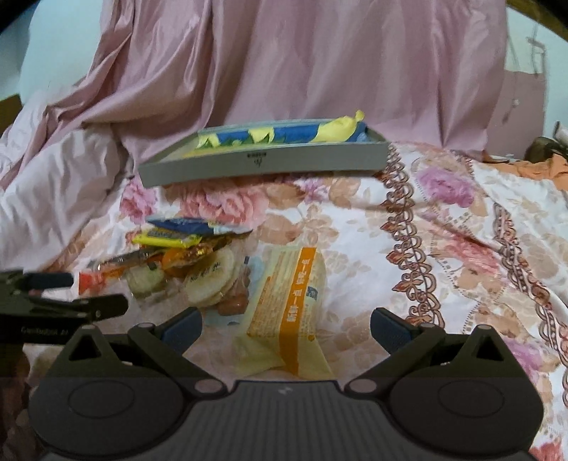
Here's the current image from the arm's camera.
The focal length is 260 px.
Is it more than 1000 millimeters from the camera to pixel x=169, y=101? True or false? false
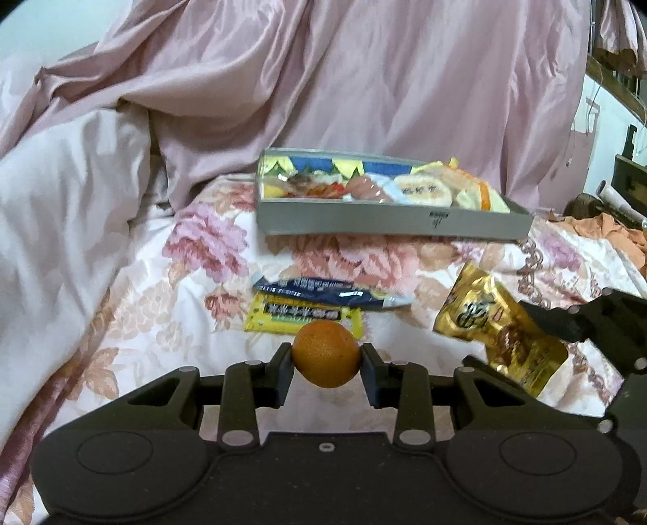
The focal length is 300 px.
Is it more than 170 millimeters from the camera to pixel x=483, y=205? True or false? true
